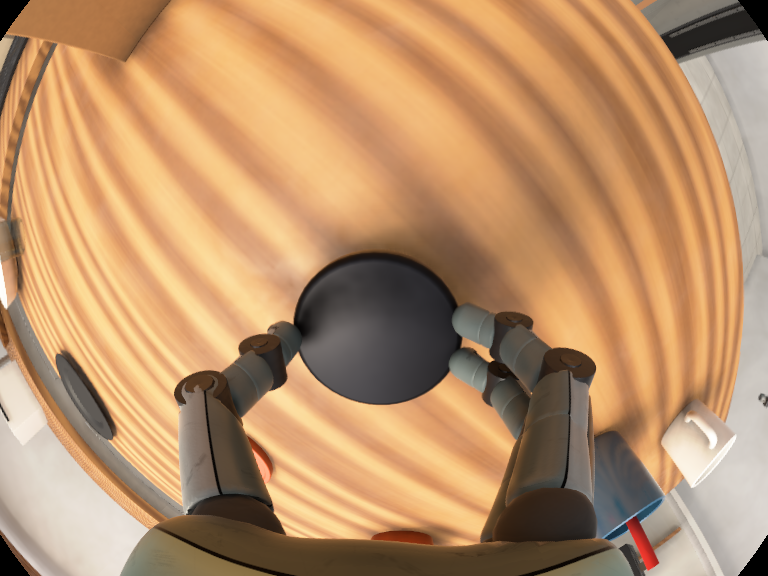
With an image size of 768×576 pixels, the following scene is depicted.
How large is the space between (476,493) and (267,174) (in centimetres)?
33.0

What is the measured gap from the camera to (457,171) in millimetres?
133

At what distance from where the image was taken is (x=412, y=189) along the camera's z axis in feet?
0.451

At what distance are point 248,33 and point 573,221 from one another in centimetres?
23.8

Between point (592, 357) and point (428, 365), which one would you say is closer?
point (428, 365)

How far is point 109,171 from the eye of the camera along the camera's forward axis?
13.6 centimetres

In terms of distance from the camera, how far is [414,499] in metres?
0.223

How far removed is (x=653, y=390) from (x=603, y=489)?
118mm

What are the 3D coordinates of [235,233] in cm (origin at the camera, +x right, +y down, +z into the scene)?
(-9.1, -3.3, 14.9)

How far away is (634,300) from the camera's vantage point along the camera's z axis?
0.147 metres

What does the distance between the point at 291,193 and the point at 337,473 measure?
0.774 ft

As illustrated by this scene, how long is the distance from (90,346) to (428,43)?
0.463m

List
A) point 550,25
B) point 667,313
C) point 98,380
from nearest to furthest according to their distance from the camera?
point 550,25, point 667,313, point 98,380

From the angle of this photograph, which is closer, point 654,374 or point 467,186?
point 467,186

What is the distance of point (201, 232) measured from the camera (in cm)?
15.0

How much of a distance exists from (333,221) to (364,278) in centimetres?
4.6

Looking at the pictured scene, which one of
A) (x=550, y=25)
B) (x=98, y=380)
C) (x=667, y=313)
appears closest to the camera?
(x=550, y=25)

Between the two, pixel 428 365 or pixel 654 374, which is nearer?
pixel 428 365

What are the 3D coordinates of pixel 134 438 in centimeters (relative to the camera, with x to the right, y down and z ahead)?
(-38.4, 23.2, 25.2)

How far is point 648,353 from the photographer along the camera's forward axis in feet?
0.524

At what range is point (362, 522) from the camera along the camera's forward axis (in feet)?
0.813

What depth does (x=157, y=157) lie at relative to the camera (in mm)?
134

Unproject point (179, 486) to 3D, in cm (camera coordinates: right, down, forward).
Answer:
(-34.1, 33.1, 28.1)
